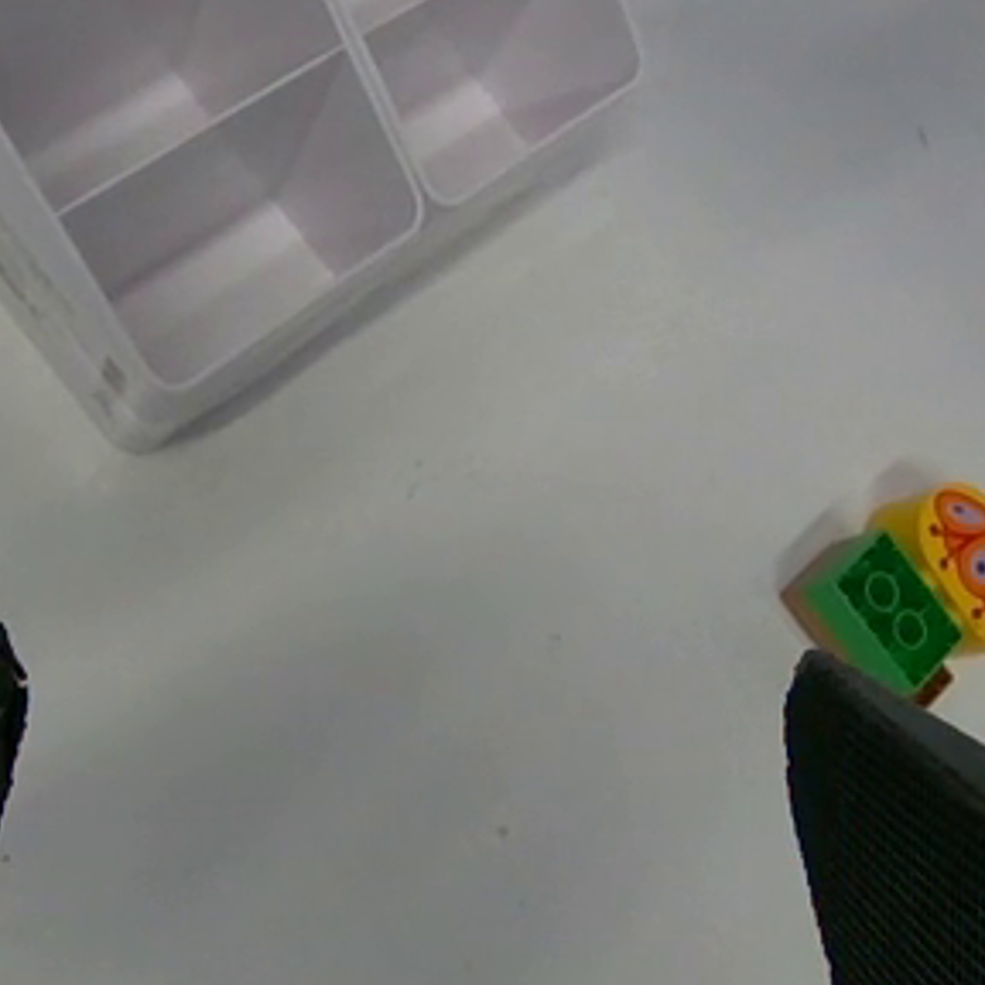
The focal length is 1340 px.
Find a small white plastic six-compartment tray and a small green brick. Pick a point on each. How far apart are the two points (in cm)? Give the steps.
Small white plastic six-compartment tray: at (309, 8), depth ≈ 35.2 cm
Small green brick: at (887, 620), depth ≈ 45.0 cm
Gap in the image plane ≈ 25.1 cm
Depth gap = 45.0 - 35.2 = 9.8 cm
Total distance = sqrt(gap in the image plane^2 + depth gap^2) = sqrt(25.1^2 + 9.8^2) = 26.9 cm
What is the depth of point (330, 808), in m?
0.398
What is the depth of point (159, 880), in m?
0.377
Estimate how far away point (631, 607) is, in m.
0.448
